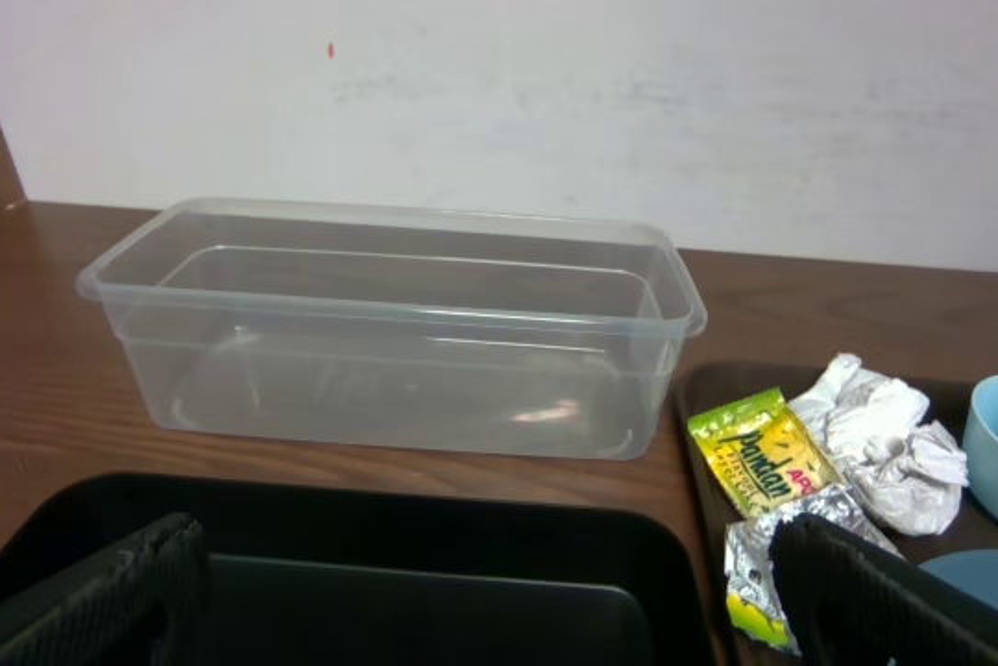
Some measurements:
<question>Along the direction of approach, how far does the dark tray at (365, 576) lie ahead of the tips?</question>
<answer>I'd say 4.9 in.</answer>
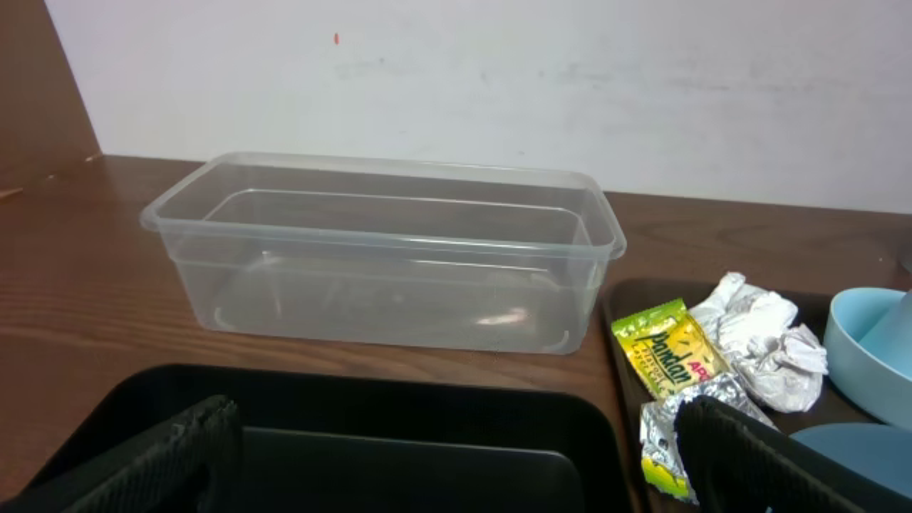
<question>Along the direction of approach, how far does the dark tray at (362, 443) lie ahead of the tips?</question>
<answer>I'd say 4.9 in.</answer>
